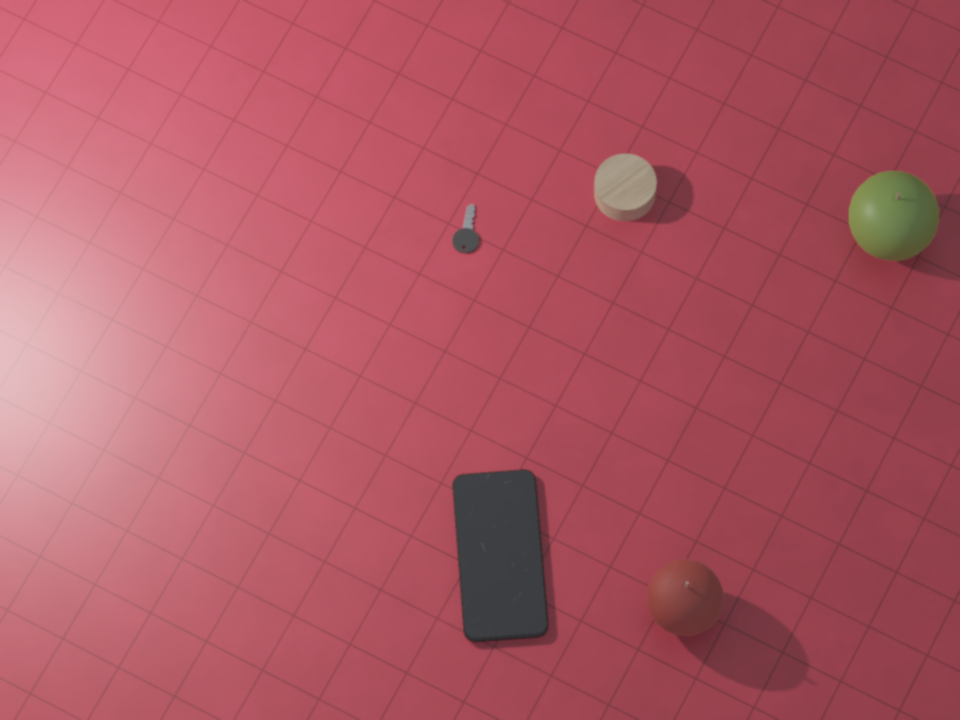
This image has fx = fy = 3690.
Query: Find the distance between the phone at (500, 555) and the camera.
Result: Measured from the camera, the phone at (500, 555) is 10.1 ft away.
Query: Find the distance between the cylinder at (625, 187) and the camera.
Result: Measured from the camera, the cylinder at (625, 187) is 10.4 ft away.
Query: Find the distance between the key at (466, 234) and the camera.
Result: Measured from the camera, the key at (466, 234) is 10.4 ft away.
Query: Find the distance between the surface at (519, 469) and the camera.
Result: Measured from the camera, the surface at (519, 469) is 10.2 ft away.
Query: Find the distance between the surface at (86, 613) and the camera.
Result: Measured from the camera, the surface at (86, 613) is 10.0 ft away.
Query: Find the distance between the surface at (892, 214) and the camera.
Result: Measured from the camera, the surface at (892, 214) is 10.2 ft away.
